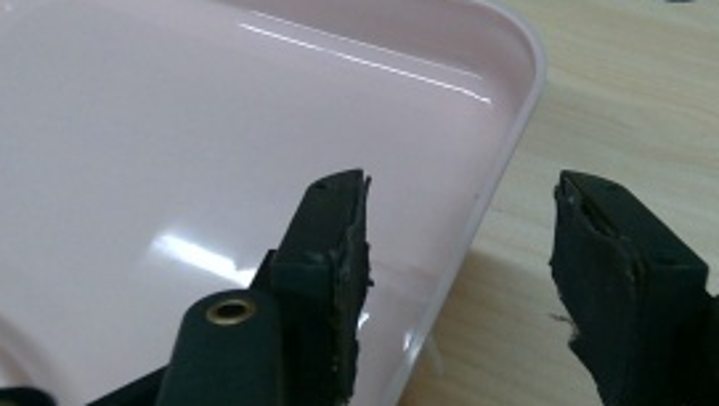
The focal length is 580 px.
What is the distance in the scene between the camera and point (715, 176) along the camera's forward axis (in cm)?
21.1

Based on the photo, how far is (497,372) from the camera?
20.2 cm

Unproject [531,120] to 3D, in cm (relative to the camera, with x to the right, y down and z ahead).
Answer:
(7.3, -3.5, 23.7)

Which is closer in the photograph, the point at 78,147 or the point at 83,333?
the point at 83,333

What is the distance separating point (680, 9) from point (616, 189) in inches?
7.93

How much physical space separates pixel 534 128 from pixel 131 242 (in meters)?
0.159

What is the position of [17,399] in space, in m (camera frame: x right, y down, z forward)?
(-0.035, 0.020, 0.063)

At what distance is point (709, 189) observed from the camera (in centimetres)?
21.0

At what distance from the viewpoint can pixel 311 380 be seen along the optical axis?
0.078 m

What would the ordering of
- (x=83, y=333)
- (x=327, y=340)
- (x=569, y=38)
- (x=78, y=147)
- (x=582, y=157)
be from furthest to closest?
(x=569, y=38)
(x=582, y=157)
(x=78, y=147)
(x=83, y=333)
(x=327, y=340)

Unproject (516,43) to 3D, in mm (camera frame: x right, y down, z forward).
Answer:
(41, -41, 145)

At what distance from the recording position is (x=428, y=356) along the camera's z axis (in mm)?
209

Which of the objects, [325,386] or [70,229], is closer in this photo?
[325,386]

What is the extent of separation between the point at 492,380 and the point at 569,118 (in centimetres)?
11.2

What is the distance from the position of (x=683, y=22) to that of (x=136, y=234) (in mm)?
238

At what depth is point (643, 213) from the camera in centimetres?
8.4

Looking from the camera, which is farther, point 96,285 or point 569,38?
point 569,38

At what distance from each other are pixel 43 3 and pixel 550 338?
223 mm

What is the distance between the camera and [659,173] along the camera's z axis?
0.217 metres

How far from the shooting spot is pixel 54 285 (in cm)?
19.0

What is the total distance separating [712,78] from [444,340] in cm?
15.7

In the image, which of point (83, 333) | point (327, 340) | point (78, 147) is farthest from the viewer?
point (78, 147)

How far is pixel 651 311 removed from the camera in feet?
0.234
